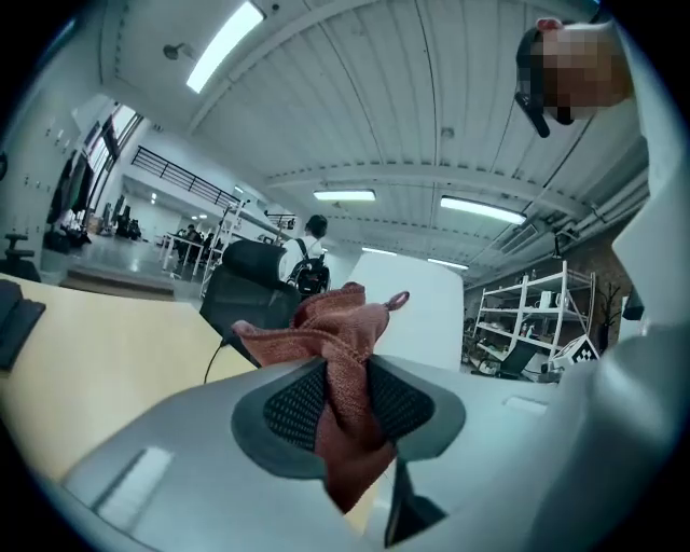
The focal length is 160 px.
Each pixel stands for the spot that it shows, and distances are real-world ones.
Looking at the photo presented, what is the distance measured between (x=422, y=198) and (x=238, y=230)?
333.1cm

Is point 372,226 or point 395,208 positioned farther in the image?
point 372,226

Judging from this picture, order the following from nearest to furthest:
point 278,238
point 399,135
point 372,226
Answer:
1. point 399,135
2. point 278,238
3. point 372,226

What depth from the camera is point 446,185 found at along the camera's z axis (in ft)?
6.611

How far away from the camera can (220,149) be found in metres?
2.115

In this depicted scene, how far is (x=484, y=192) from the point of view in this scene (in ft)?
5.802

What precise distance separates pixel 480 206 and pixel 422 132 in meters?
1.156

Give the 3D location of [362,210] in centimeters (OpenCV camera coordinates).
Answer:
(44.0, -156.0, 374.4)

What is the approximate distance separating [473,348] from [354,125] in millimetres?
5145

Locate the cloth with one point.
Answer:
(343, 371)

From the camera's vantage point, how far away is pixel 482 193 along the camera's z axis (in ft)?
5.937

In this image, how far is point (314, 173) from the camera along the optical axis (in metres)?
2.601

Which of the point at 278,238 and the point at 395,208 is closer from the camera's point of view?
the point at 278,238

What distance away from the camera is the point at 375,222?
4.108m

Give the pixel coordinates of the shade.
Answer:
[431,314]

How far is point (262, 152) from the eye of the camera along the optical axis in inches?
92.02

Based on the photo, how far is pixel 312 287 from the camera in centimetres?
125.4

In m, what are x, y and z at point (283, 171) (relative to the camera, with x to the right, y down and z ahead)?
(-1.256, -2.119, 2.878)

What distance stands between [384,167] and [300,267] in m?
1.943
